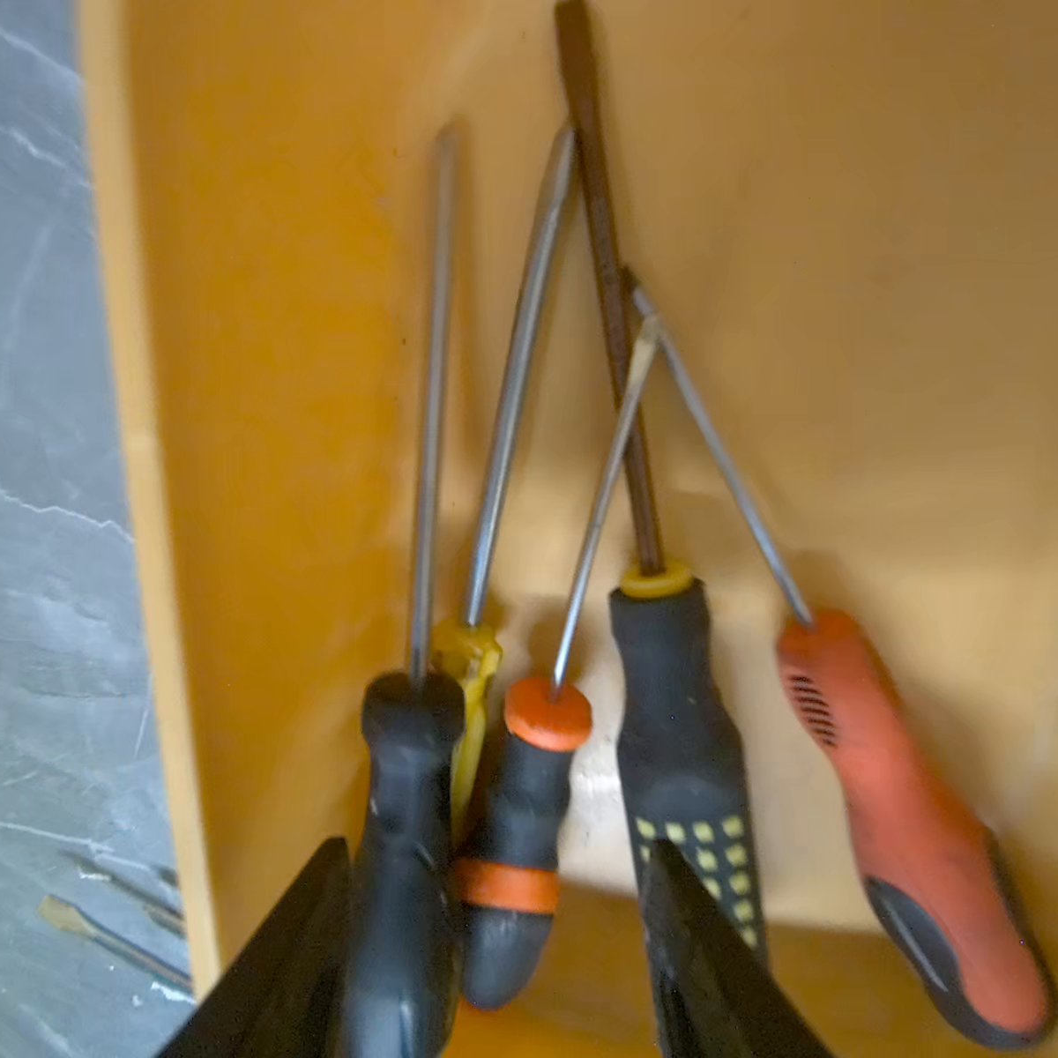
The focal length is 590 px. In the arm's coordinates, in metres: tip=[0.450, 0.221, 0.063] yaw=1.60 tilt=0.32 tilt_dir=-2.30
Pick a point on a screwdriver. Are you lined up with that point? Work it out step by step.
Screwdriver: pixel (930, 861)
Going straight down, the gripper lands at: (515, 754)
Offset right in the picture ~ 0.079 m
Offset up in the picture ~ -0.010 m
Picture right, in the arm's axes = (cos(yaw), sin(yaw)) = (cos(1.60), sin(1.60)) = (-0.029, 1.000)
Picture up, in the arm's axes = (-sin(yaw), cos(yaw)) = (-1.000, -0.029)
Move = offset right * picture right + offset up * picture up = 0.079 * (-0.029, 1.000) + (-0.010) * (-1.000, -0.029) = (0.008, 0.079) m
Target = tip + move = (0.450, 0.221) + (0.008, 0.079) = (0.458, 0.300) m
Length of the move = sqrt(0.008**2 + 0.079**2) = 0.079 m
Lined up (within 0.02 m)? 0.079 >= 0.02, so no
